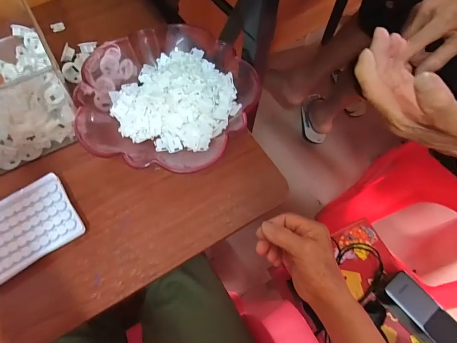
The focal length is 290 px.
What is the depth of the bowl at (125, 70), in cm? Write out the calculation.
Edges: (73, 98), (257, 98)
True span ≈ 27.8 cm
Apparent span = 257 − 73 = 184 px
Depth = focal length × true span / apparent span = 290 × 27.8 / 184 = 43.8 cm
